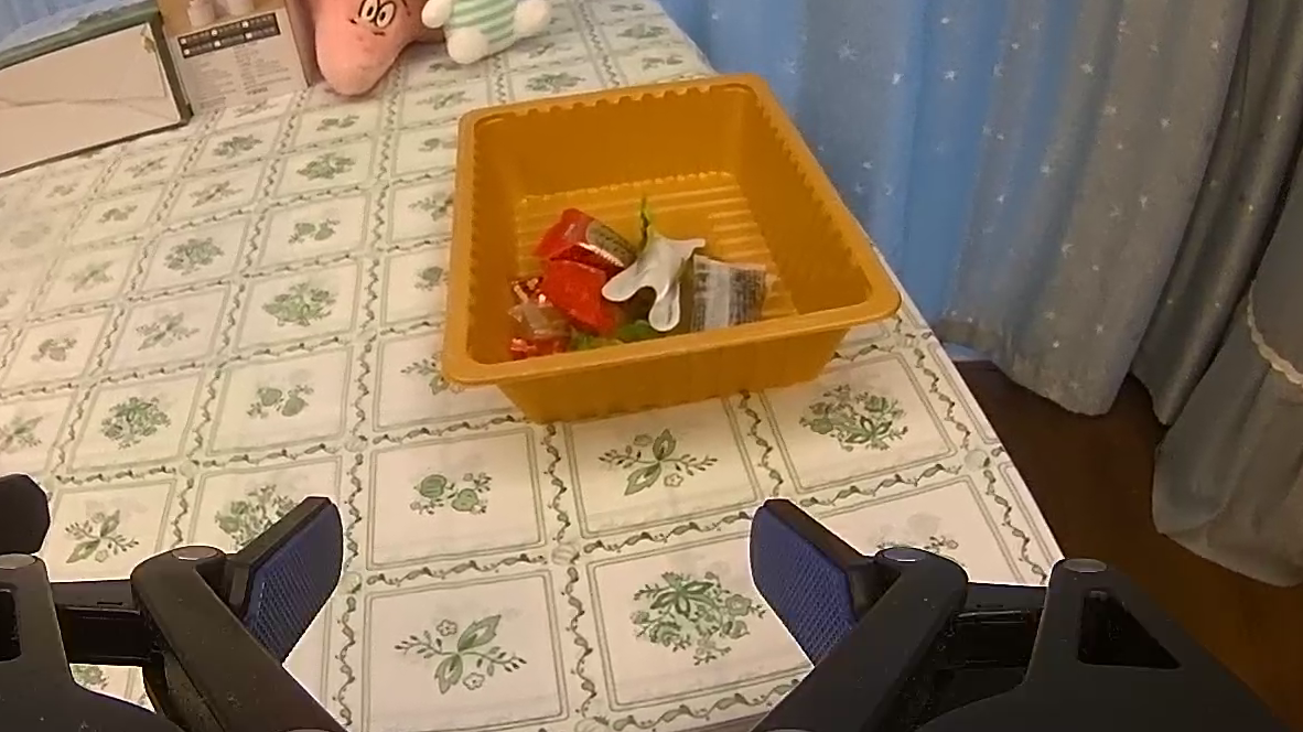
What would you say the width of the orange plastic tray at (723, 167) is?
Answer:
21.4 cm
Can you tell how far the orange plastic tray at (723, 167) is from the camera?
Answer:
58.0 cm
